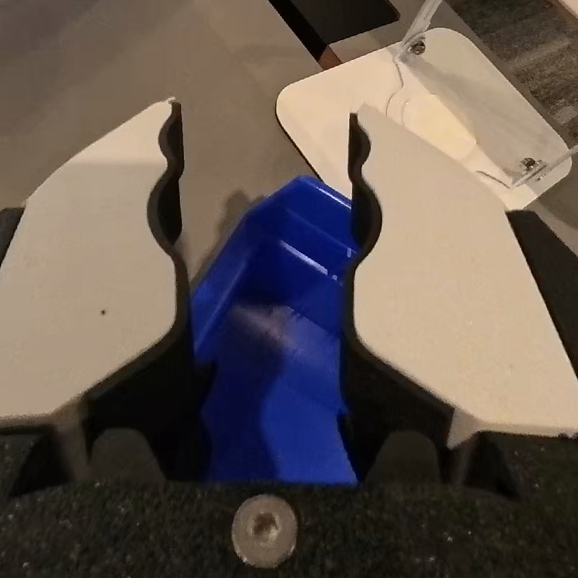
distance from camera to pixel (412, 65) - 42.8 cm.
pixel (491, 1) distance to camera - 167.0 cm.
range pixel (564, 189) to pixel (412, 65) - 15.7 cm.
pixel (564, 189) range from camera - 44.3 cm.
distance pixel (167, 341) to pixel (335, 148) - 33.0 cm.
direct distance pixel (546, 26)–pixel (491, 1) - 20.7 cm.
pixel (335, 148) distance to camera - 38.0 cm.
